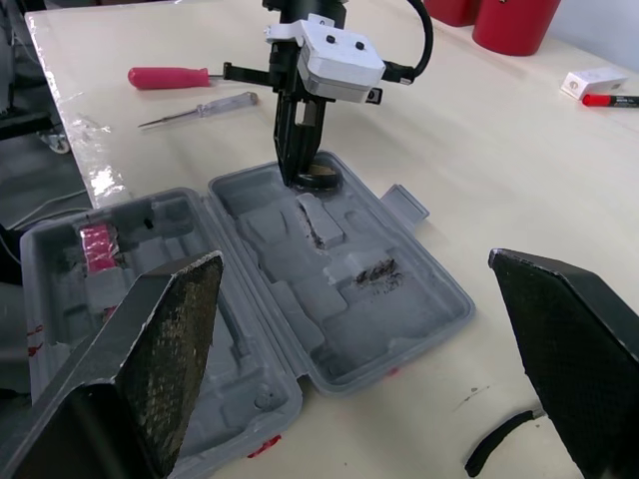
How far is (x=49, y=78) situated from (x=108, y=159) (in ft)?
0.637

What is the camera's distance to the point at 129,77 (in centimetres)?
43.5

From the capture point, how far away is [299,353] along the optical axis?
0.223 m

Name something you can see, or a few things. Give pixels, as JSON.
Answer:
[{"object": "desk", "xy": [518, 160]}]

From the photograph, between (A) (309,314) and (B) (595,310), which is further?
(A) (309,314)

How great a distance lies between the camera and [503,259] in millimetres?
93

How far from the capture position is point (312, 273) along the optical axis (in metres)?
0.270

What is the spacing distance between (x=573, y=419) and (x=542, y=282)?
0.083 feet

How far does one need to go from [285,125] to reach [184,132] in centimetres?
15.3

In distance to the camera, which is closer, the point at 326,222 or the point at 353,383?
the point at 353,383

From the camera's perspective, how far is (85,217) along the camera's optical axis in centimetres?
27.8

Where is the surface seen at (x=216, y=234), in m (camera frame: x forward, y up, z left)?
(0.283, 0.004, 0.076)

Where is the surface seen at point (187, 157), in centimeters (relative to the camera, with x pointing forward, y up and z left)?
(36.6, 7.8, 12.5)

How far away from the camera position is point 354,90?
0.233 meters

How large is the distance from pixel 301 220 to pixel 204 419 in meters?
0.156

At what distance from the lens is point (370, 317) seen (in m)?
0.252

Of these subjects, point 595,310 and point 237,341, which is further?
point 237,341

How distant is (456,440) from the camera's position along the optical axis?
0.212 meters
